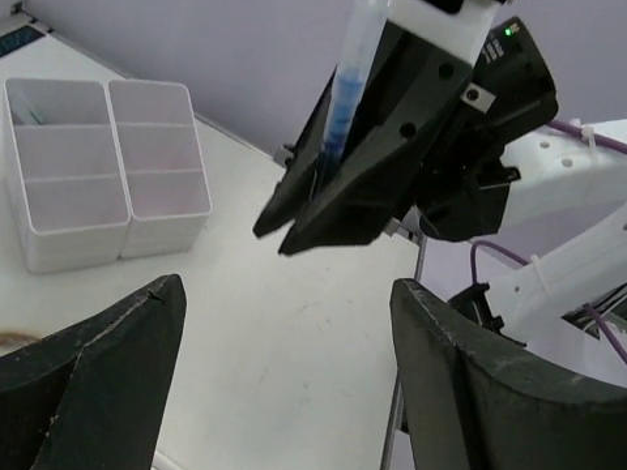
Operator: Could you check which is nearer to the camera, the spot at pixel (71,153) or the spot at pixel (447,434)?
Robot: Comparing the spot at pixel (71,153) with the spot at pixel (447,434), the nearer to the camera is the spot at pixel (447,434).
Operator: How much is the distance from the spot at pixel (68,409) to the spot at pixel (447,434)?
Robot: The real-world distance between the spot at pixel (68,409) and the spot at pixel (447,434) is approximately 64 mm.
Operator: How much distance separates the camera from the spot at pixel (230,393)?
Robot: The spot at pixel (230,393) sits 531 mm from the camera.
Operator: the spot at pixel (544,197) further than 170 mm from cam
Robot: yes
Operator: In this picture, how far from the camera is the spot at pixel (93,163)?
Robot: From where the picture was taken, the spot at pixel (93,163) is about 540 mm away.
